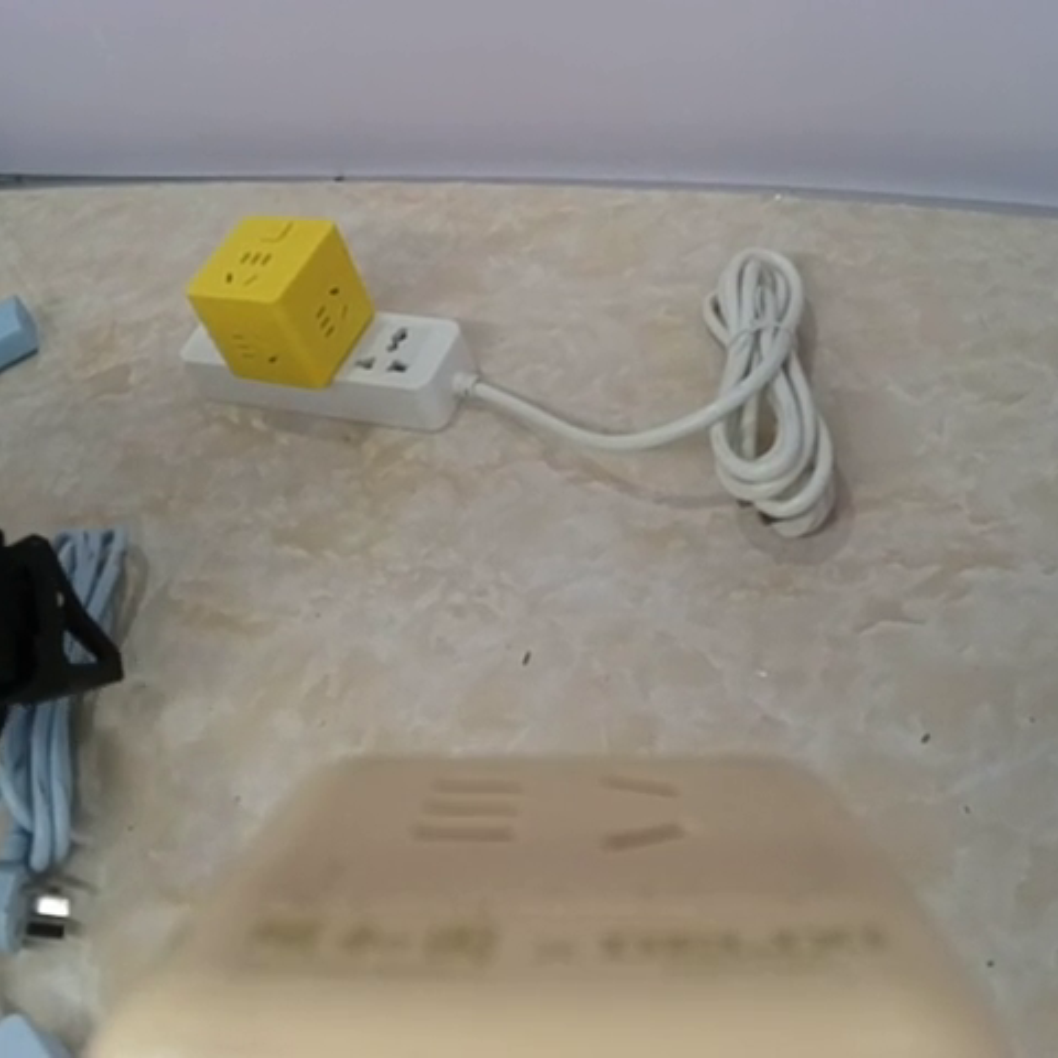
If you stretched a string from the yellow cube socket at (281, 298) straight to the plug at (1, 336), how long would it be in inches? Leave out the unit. 10.9
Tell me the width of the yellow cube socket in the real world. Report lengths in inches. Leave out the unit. 3.0
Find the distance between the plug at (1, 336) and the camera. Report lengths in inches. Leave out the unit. 26.1
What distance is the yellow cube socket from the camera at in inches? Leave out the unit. 19.6
